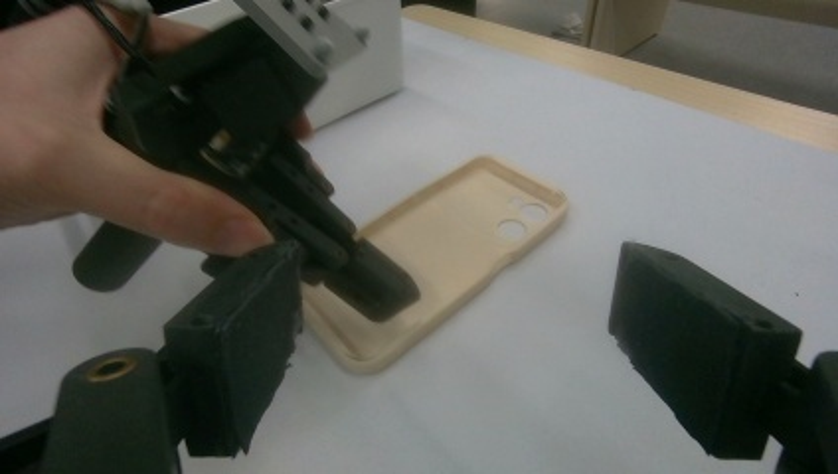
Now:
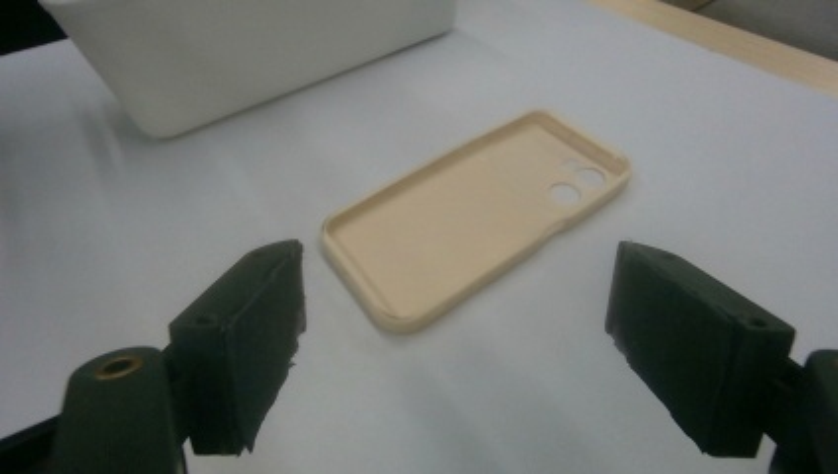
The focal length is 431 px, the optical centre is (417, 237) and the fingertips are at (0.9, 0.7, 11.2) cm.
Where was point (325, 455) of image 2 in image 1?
out of view
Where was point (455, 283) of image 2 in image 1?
[415, 321]
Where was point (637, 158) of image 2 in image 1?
[573, 192]
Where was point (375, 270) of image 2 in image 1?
[339, 316]
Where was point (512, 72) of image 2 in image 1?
[459, 123]
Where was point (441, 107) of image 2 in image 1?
[396, 160]
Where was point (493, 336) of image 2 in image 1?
[454, 367]
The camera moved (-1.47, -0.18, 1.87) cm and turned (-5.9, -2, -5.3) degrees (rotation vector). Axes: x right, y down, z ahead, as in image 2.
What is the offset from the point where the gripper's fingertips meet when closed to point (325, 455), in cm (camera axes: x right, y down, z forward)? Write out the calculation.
Match in image 1: out of view, so can't triangulate
Estimated depth ≈ 16.8 cm
Right of the camera = (x - centre x) · depth / focal length = (325 - 417) · 16.8 / 431 = -3.6 cm
Down from the camera = (y - centre y) · depth / focal length = (455 - 237) · 16.8 / 431 = 8.5 cm
From the fingertips = (right, down, depth) - fingertips = (-3.6, 8.5, 16.8) - (0.9, 0.7, 11.2) = (-4.5, 7.8, 5.6) cm
Would the fingertips close on that exact spot? no
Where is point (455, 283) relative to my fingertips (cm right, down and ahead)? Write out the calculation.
Match in image 1: (415, 321)
Lens distortion: small
With the camera's turn undone = (415, 321) rotated by (5.9, 2, 5.3) degrees = (424, 276)
Shift in x = 424 - 455 = -31 px
Pixels from centre = 424 - 417 = 7 px
Depth = (focal length · move right - pixels from centre · move ahead) / shift = (431 · (-1.47) - 7 · 1.87) / (-31) = (-633.57 - 13.09) / (-31) = -646.66 / (-31) = 20.9 cm
Right of the camera = (x - centre x) · depth / focal length = (455 - 417) · 20.9 / 431 = 1.8 cm
Down from the camera = (y - centre y) · depth / focal length = (283 - 237) · 20.9 / 431 = 2.2 cm
From the fingertips = (right, down, depth) - fingertips = (1.8, 2.2, 20.9) - (0.9, 0.7, 11.2) = (0.9, 1.5, 9.7) cm
Would the fingertips close on that exact spot? no
